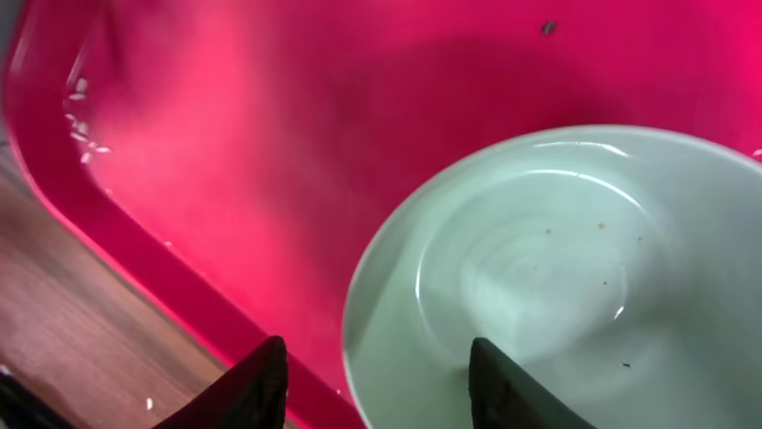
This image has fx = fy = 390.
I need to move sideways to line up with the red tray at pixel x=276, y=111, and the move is 1.5 inches to the left.
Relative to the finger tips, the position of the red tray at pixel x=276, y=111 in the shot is higher.
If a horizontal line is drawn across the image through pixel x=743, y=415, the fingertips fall above it.
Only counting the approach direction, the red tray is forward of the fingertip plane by 2.9 inches.
